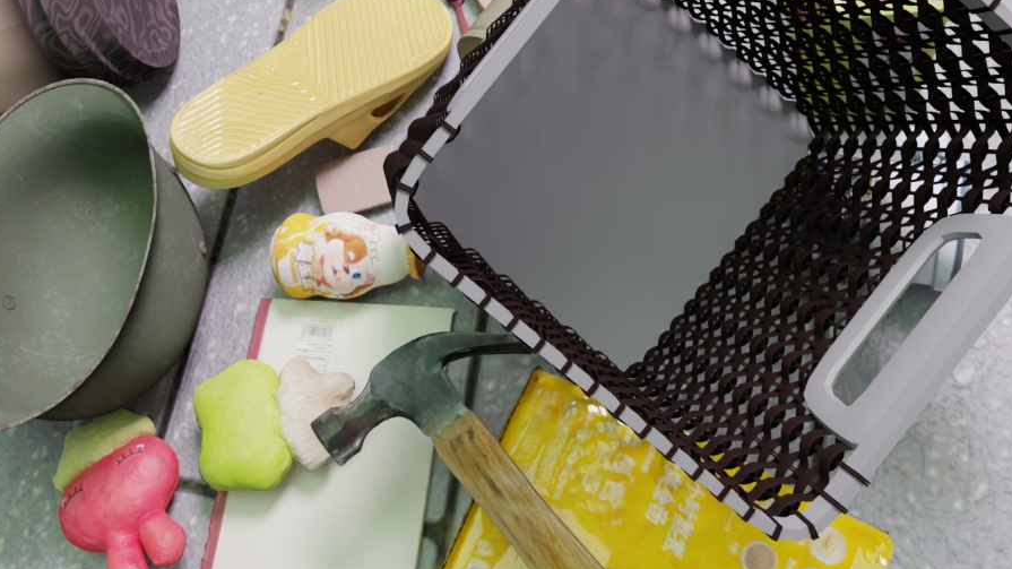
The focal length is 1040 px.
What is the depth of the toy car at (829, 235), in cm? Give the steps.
Edge pixels: (828, 136), (828, 307)
Actual size ≈ 11.3 cm
Apparent size = 307 - 136 = 171 px
Distance from the camera = focal length * actual size / apparent size = 1040 * 11.3 / 171 = 68.7 cm
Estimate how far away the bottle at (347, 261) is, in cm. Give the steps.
Edge pixels: (270, 265), (424, 265)
Actual size ≈ 11.1 cm
Apparent size = 424 - 270 = 154 px
Distance from the camera = focal length * actual size / apparent size = 1040 * 11.1 / 154 = 75.0 cm
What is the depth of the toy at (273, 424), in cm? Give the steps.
Edge pixels: (194, 395), (352, 395)
Actual size ≈ 10.7 cm
Apparent size = 352 - 194 = 158 px
Distance from the camera = focal length * actual size / apparent size = 1040 * 10.7 / 158 = 70.4 cm
